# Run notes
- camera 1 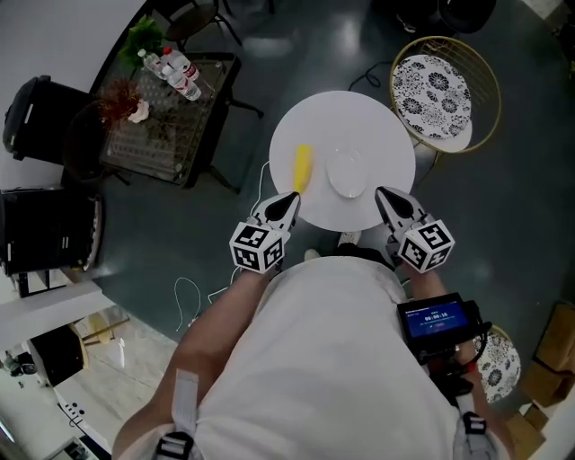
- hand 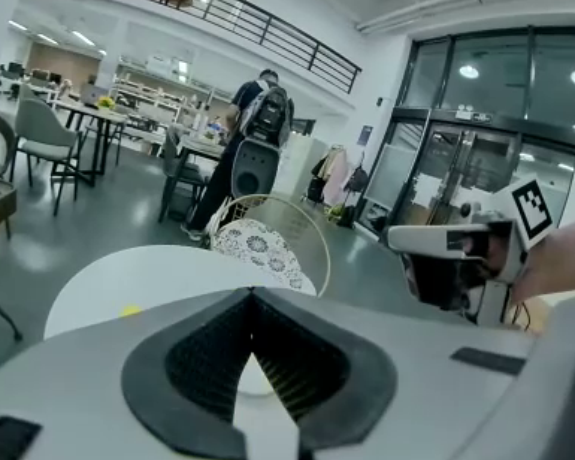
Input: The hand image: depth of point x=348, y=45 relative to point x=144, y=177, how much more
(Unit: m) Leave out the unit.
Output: 1.91
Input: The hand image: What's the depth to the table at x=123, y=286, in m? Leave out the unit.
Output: 0.35
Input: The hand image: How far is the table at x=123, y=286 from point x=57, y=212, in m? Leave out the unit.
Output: 1.65
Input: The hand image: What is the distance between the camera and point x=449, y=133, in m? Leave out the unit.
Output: 3.54
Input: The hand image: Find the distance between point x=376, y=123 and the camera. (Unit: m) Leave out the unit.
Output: 4.56
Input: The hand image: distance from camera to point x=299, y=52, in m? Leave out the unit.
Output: 4.12
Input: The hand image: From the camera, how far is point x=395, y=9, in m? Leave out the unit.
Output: 3.48
